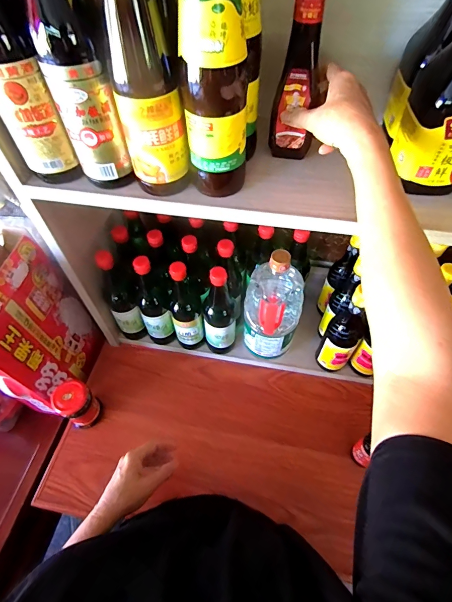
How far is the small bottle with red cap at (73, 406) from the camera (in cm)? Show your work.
Edge pixels: (59, 385), (93, 425)
Real size: about 10.5 cm
Size in pixels = sqrt((93 - 59)^2 + (425 - 385)^2) = 52 px
Focal length: about 340 px
Depth = focal length * real size / size in pixels = 340 * 10.5 / 52 = 68.7 cm
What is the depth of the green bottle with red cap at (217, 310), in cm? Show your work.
Edge pixels: (214, 266), (223, 354)
Real size: about 18.0 cm
Size in pixels = sqrt((223 - 214)^2 + (354 - 266)^2) = 88 px
Depth = focal length * real size / size in pixels = 340 * 18.0 / 88 = 69.5 cm
